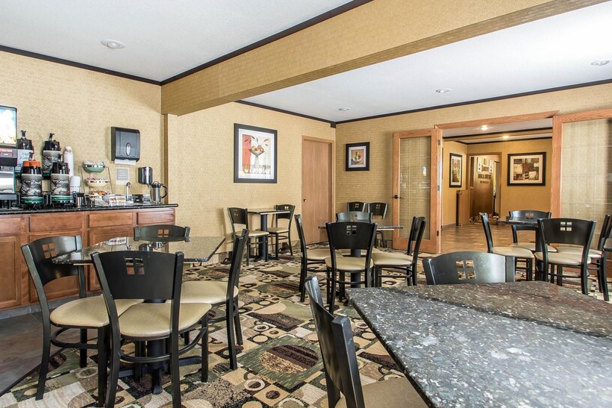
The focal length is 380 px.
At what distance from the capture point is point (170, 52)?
4288 mm

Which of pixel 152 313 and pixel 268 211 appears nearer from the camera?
pixel 152 313

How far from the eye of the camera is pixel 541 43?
13.3 feet

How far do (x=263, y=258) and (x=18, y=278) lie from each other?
3.34 meters

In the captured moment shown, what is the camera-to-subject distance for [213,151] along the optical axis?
241 inches

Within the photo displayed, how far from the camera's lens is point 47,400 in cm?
213

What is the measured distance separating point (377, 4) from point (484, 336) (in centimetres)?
267

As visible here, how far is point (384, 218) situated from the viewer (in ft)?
25.7

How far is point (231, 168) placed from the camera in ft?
21.1

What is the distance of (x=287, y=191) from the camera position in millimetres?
7491

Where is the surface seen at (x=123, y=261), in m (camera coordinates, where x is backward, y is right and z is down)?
(-1.86, -0.90, 0.29)

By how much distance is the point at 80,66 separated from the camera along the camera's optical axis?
4630 mm

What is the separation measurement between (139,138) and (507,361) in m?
5.12

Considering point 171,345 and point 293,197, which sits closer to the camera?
point 171,345

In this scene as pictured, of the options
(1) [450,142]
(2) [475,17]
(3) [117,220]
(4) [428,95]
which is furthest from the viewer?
(1) [450,142]

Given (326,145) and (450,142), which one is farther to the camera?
(450,142)

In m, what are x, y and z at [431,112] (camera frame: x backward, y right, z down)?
(-7.10, 2.32, -1.70)

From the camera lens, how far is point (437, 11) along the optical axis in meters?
2.63

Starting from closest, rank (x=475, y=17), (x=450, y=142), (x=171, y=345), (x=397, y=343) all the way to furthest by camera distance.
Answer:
(x=397, y=343) < (x=171, y=345) < (x=475, y=17) < (x=450, y=142)

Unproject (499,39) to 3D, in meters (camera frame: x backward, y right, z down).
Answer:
(-3.93, 1.98, -1.68)

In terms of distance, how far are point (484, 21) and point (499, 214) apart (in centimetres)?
1060

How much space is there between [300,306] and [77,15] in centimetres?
338

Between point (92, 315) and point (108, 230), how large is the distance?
2.48 m
